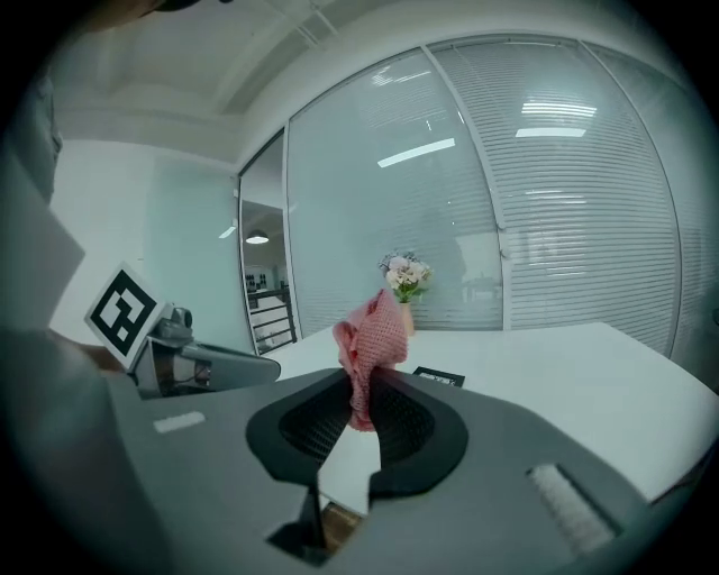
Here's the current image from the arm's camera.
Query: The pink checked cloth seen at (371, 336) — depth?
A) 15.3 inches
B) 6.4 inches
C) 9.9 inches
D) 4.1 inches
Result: D)
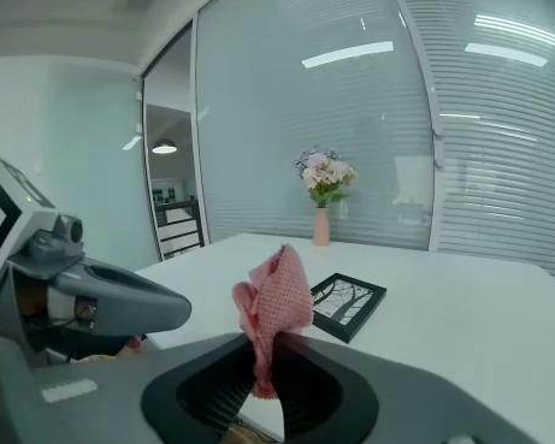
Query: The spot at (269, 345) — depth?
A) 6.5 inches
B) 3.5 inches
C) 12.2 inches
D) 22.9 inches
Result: B)
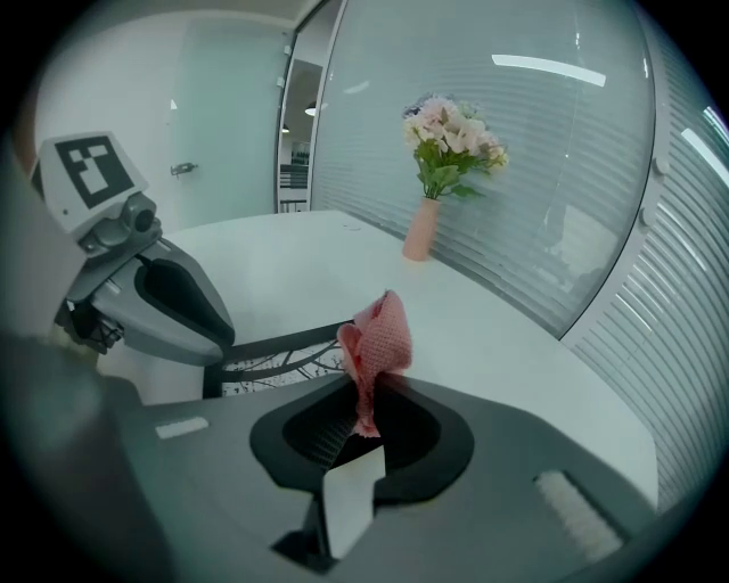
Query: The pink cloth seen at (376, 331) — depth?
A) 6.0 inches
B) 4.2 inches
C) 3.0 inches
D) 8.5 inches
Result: B)
